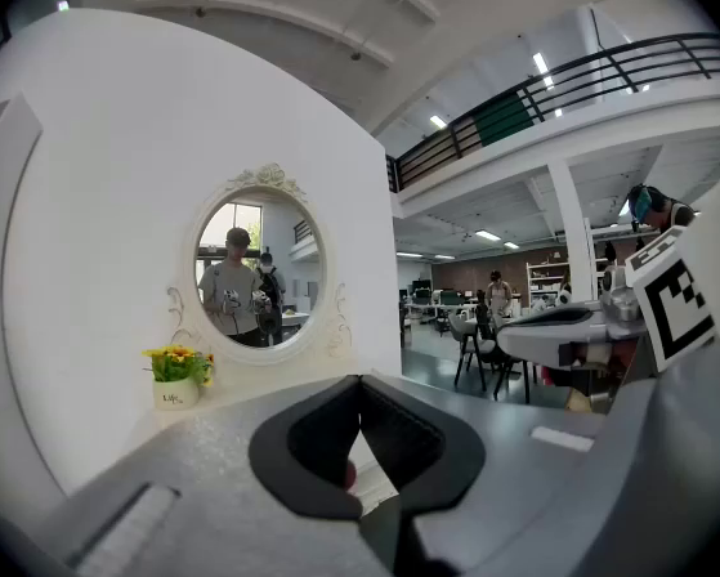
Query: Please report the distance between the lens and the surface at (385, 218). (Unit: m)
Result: 1.017
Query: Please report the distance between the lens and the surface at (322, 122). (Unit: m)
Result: 0.760
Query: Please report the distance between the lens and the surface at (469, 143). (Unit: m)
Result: 2.345
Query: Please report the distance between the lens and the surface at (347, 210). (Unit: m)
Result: 0.832
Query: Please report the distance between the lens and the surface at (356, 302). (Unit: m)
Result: 0.839
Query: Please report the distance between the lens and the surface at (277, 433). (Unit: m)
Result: 0.055
